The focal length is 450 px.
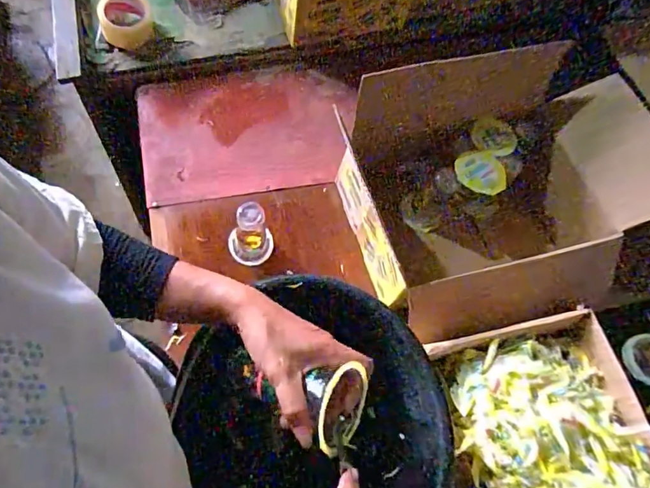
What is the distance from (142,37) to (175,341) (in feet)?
1.874

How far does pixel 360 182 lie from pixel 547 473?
420 millimetres

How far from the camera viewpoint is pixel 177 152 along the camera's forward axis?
2.591ft

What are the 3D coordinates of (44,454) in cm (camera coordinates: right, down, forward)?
(-13.1, 9.7, 20.7)

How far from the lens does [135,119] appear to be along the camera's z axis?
79.0 cm

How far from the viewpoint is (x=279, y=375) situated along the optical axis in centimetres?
38.4

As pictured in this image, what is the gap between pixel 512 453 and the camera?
56.1 centimetres

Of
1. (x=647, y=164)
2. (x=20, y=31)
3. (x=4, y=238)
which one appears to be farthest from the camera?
(x=20, y=31)

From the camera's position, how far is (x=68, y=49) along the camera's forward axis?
76.4 centimetres

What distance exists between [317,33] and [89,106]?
460 millimetres

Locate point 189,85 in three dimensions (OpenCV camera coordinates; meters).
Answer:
(-0.268, -0.314, 0.838)

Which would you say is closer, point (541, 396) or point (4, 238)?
point (4, 238)

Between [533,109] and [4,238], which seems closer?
[4,238]

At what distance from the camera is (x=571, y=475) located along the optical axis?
55.0 centimetres

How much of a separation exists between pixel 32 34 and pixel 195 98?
1.328 metres

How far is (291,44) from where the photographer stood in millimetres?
864

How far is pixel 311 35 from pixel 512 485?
0.766 meters

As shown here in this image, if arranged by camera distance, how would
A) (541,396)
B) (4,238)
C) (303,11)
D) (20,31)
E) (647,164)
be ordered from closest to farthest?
1. (4,238)
2. (541,396)
3. (647,164)
4. (303,11)
5. (20,31)

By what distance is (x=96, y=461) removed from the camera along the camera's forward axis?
23.1 centimetres

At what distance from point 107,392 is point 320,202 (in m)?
0.590

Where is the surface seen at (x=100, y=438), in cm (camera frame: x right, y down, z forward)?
(-11.8, 10.1, 23.7)

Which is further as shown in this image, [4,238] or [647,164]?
[647,164]

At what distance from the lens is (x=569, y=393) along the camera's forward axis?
0.597 meters
